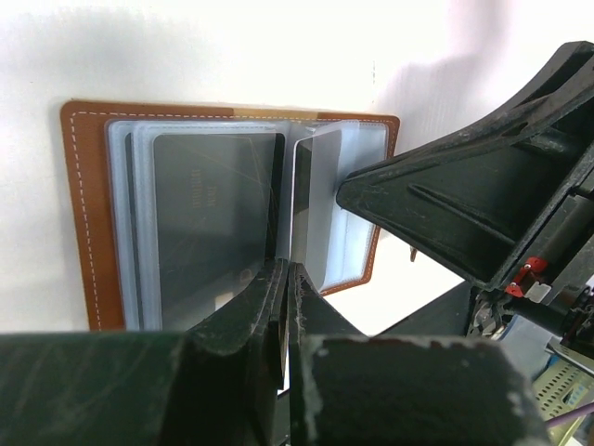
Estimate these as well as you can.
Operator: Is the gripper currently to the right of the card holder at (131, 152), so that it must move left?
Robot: Yes
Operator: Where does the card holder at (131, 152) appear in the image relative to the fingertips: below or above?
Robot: Above
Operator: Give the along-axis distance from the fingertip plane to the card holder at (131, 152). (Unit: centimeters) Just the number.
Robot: 1.5
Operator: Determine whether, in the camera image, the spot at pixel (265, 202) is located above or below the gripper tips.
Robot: Above
